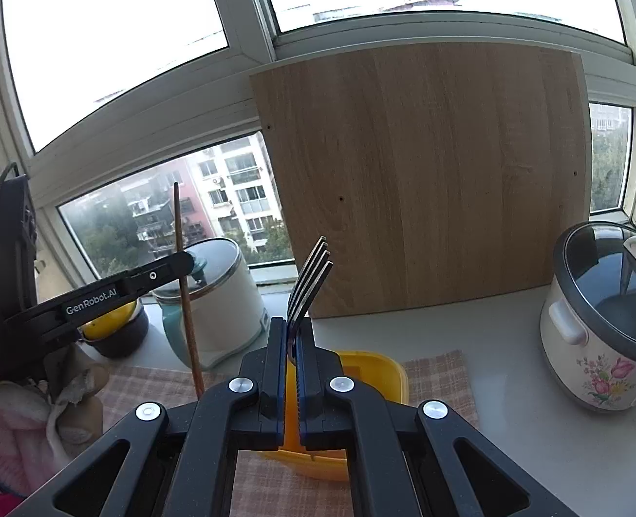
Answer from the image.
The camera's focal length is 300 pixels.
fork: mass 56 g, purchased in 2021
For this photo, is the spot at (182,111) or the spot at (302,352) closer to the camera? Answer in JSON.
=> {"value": "spot at (302,352)"}
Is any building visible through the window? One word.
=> Yes
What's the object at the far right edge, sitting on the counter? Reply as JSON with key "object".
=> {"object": "white pot with a dark-rimmed glass lid and a floral print"}
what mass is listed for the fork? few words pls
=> 56 g
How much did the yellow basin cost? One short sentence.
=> I can't tell its price from the photo.
